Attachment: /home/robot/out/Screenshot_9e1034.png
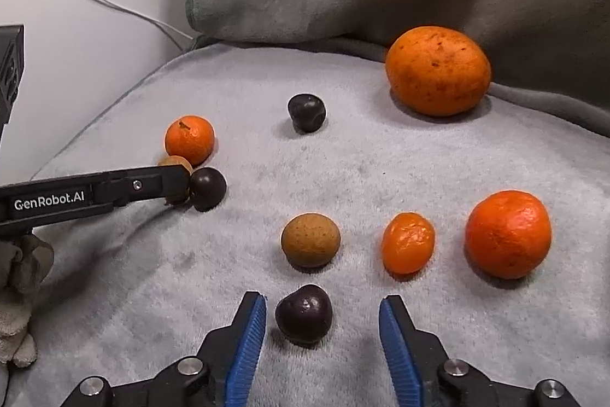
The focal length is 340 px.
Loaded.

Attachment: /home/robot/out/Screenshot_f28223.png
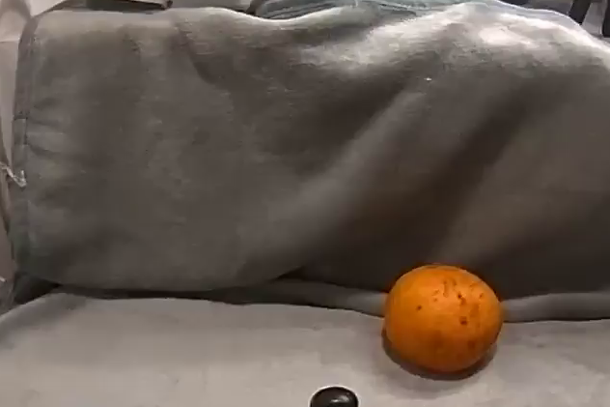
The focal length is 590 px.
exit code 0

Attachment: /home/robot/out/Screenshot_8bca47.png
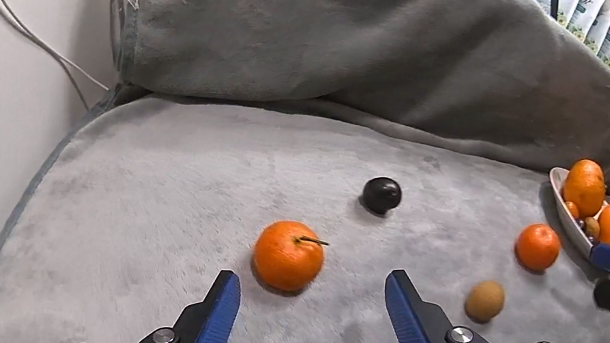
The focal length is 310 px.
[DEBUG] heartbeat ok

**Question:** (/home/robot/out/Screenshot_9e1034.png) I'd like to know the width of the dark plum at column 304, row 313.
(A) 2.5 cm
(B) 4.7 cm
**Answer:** A

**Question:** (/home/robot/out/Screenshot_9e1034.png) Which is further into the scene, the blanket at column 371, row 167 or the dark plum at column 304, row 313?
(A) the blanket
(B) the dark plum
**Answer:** A

